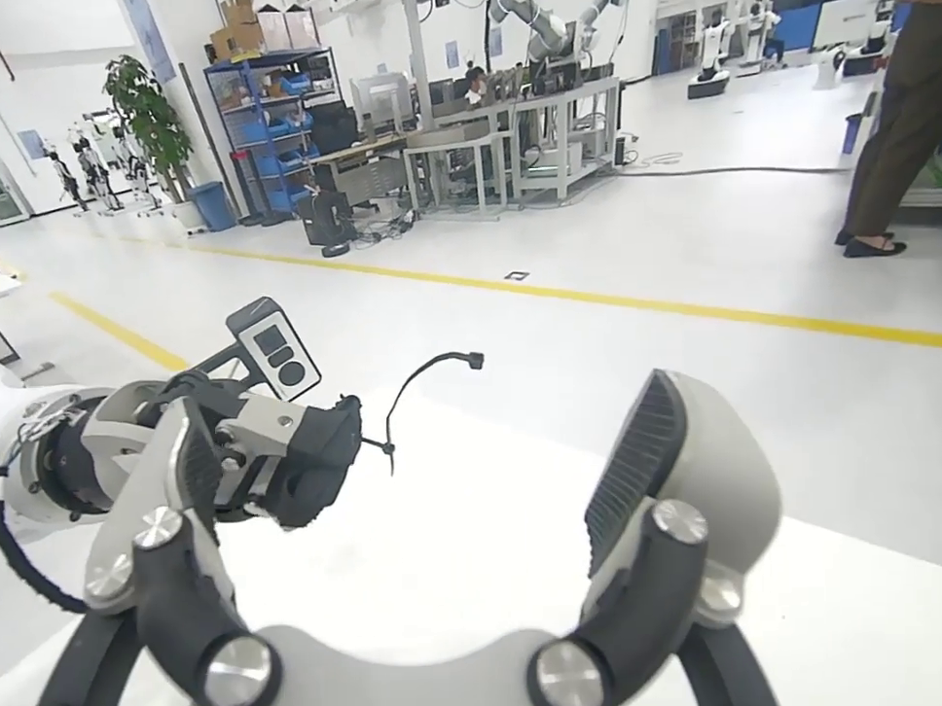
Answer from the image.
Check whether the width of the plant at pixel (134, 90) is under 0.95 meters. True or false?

true

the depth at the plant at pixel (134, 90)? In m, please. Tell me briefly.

4.42 meters or so.

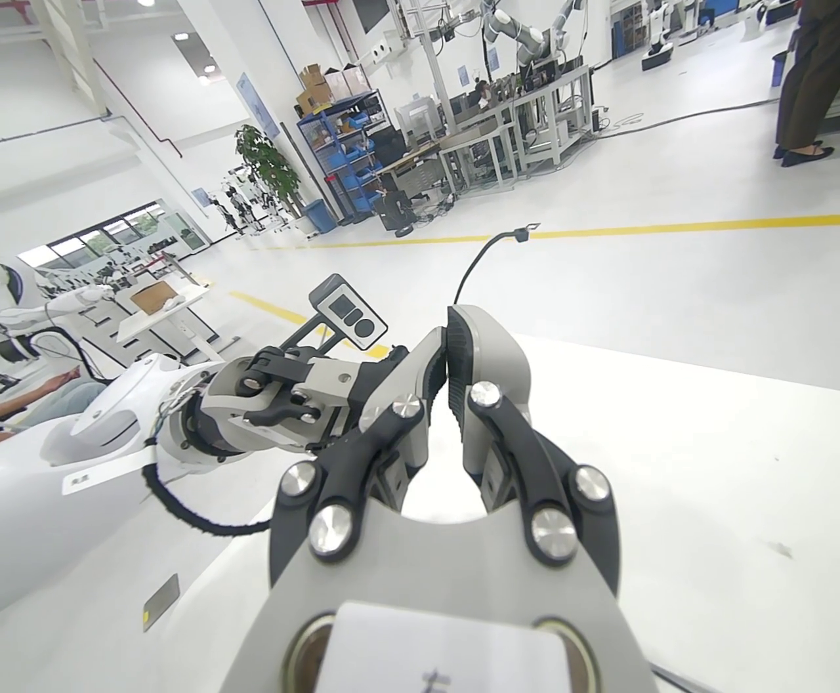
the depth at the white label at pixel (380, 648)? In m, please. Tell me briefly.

0.04 meters or so.

